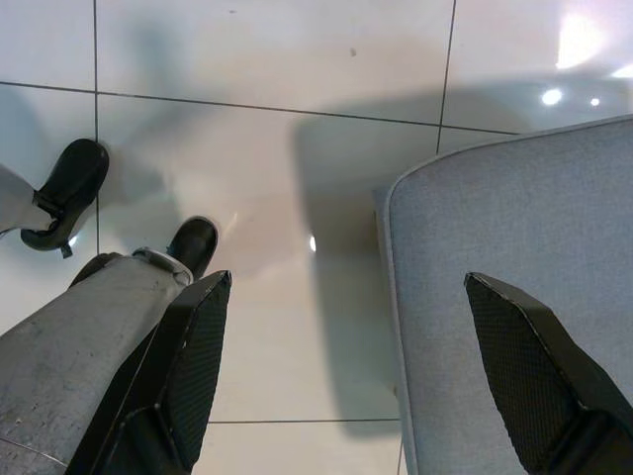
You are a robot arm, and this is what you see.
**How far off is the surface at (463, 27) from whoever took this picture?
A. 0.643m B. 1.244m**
A

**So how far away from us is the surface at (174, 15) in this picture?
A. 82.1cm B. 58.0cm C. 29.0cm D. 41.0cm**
B

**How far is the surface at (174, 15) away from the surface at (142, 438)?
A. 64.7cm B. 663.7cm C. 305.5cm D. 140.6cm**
A

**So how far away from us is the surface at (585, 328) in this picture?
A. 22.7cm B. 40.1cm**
B

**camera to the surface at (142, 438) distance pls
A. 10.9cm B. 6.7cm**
B

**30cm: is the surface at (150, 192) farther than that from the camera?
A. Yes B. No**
A

